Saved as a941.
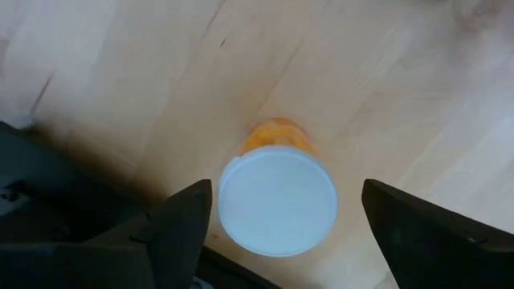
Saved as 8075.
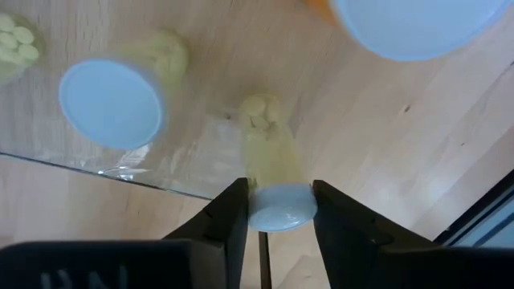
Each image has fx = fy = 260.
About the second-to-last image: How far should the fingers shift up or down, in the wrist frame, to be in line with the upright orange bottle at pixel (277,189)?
Up 11 millimetres
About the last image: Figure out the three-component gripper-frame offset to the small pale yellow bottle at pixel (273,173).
Left 5 millimetres, up 12 millimetres, back 7 millimetres
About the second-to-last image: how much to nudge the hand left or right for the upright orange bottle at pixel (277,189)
Left 4 millimetres
